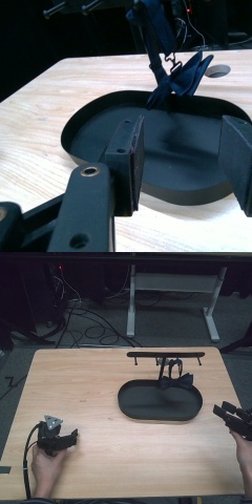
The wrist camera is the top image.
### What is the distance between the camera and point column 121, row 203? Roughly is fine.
about 8 centimeters

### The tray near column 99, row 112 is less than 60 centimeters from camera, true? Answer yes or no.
yes

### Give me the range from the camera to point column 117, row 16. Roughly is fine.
about 167 centimeters

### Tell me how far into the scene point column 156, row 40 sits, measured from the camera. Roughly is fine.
about 26 centimeters

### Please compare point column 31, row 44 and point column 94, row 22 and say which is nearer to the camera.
point column 31, row 44

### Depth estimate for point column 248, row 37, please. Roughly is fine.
about 175 centimeters

